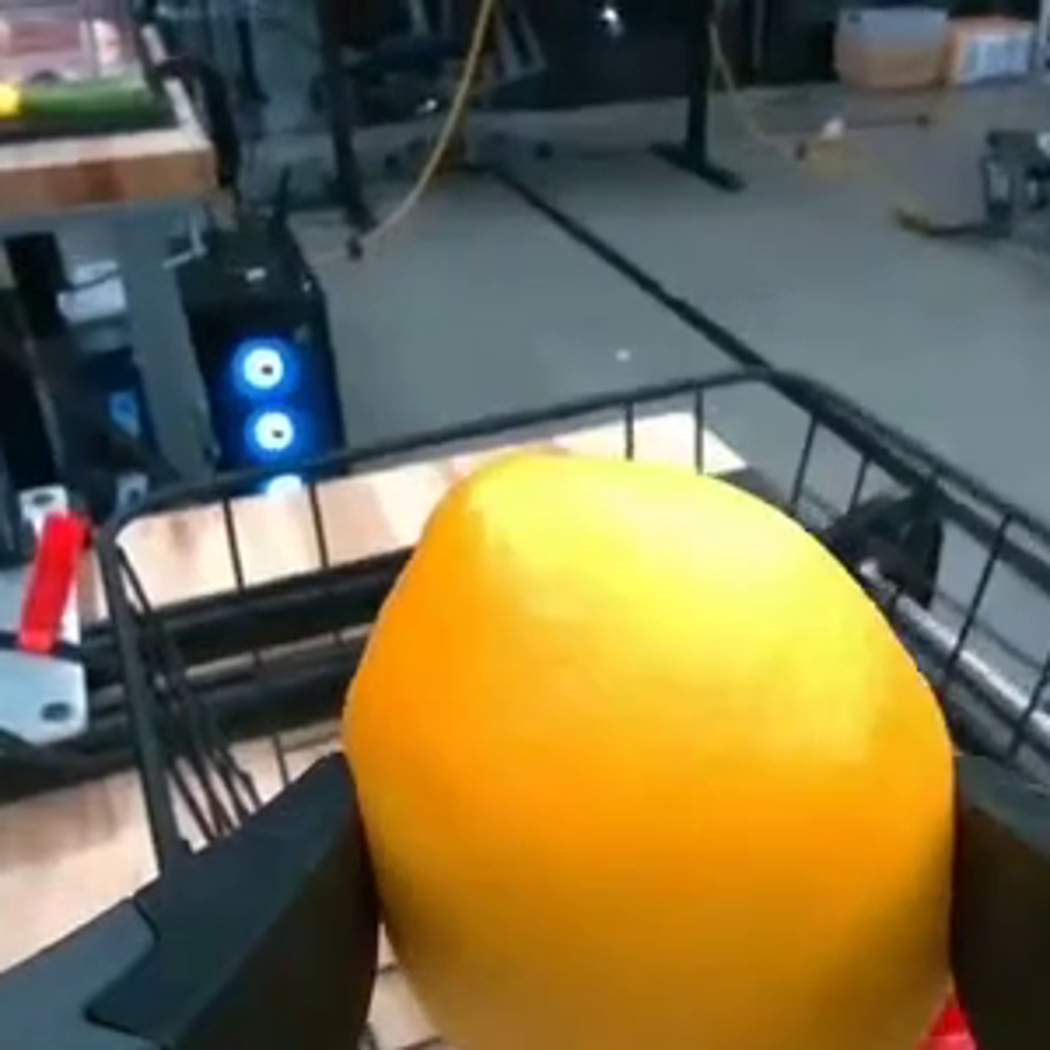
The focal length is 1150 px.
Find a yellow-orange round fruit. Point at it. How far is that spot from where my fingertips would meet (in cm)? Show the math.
Where the fingertips would meet: at (688, 818), depth: about 10.9 cm
Yellow-orange round fruit: at (645, 729), depth: about 8.5 cm
Forward = object depth - fingertip depth = 8.5 - 10.9 = -2.4 cm
Right of the fingertips: about -0.5 cm
Down from the fingertips: about -1.1 cm
Straight-line distance = sqrt(forward^2 + right^2 + down^2) = sqrt((-2.4)^2 + (-0.5)^2 + (-1.1)^2) = 2.7 cm
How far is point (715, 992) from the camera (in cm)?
8.7
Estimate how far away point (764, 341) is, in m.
2.926
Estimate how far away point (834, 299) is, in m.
3.164
